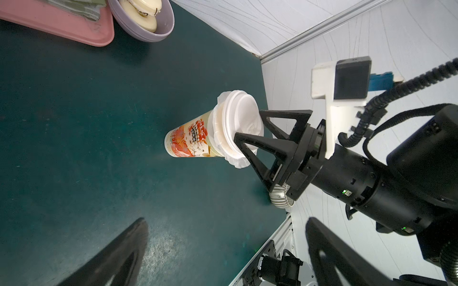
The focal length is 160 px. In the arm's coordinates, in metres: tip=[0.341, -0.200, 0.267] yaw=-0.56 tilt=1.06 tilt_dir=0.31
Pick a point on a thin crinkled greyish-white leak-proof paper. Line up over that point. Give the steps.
Thin crinkled greyish-white leak-proof paper: at (237, 164)
Going straight down, the gripper lands at: (108, 202)
Error right in the picture ≈ 0.106 m
Error up in the picture ≈ 0.052 m
Picture right, in the arm's axes = (cos(yaw), sin(yaw)) = (cos(-0.56), sin(-0.56)) = (0.847, -0.531)
Picture up, in the arm's axes = (-sin(yaw), cos(yaw)) = (0.531, 0.847)
Move = error right · picture right + error up · picture up = 0.106 · (0.847, -0.531) + 0.052 · (0.531, 0.847) = (0.117, -0.012) m
Target = tip + move = (0.341, -0.200) + (0.117, -0.012) = (0.458, -0.212) m
Distance to move = √(0.117² + (-0.012)²) = 0.118 m
Lined up already (within 0.02 m)? 0.118 ≥ 0.02, so no
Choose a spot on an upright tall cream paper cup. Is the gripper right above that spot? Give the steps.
Upright tall cream paper cup: at (191, 140)
Going straight down, the gripper lands at: (108, 202)
Error right in the picture ≈ 0.080 m
Error up in the picture ≈ 0.093 m
Picture right, in the arm's axes = (cos(yaw), sin(yaw)) = (cos(-0.56), sin(-0.56)) = (0.847, -0.531)
Picture up, in the arm's axes = (-sin(yaw), cos(yaw)) = (0.531, 0.847)
Move = error right · picture right + error up · picture up = 0.080 · (0.847, -0.531) + 0.093 · (0.531, 0.847) = (0.117, 0.036) m
Target = tip + move = (0.341, -0.200) + (0.117, 0.036) = (0.458, -0.164) m
Distance to move = √(0.117² + 0.036²) = 0.122 m
Lined up (within 0.02 m)? 0.122 ≥ 0.02, so no
